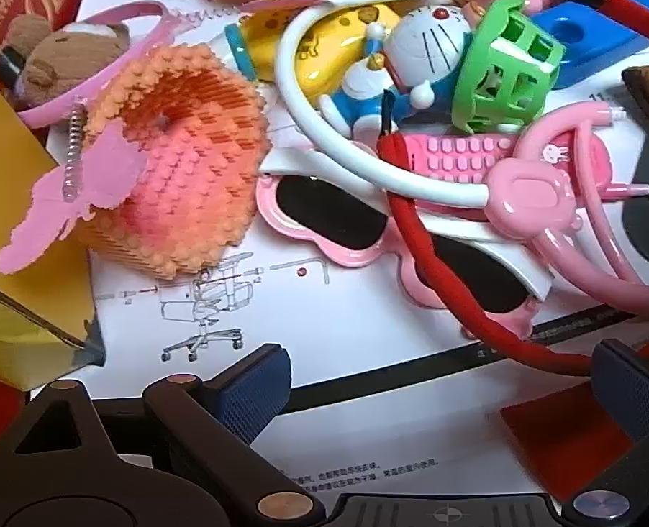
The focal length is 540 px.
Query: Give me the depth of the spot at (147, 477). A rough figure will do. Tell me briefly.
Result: That's 0.07 meters.
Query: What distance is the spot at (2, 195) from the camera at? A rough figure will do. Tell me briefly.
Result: Estimated at 0.18 meters.
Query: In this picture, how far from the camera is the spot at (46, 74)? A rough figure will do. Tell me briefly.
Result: Looks like 0.21 meters.
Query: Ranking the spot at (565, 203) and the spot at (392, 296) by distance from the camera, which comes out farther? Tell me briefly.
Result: The spot at (392, 296) is further away.
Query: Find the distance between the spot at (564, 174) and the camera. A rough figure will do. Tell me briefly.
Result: The camera is 0.19 meters from the spot at (564, 174).
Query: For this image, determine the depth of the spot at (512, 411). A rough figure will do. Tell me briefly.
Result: The spot at (512, 411) sits about 0.18 meters away.
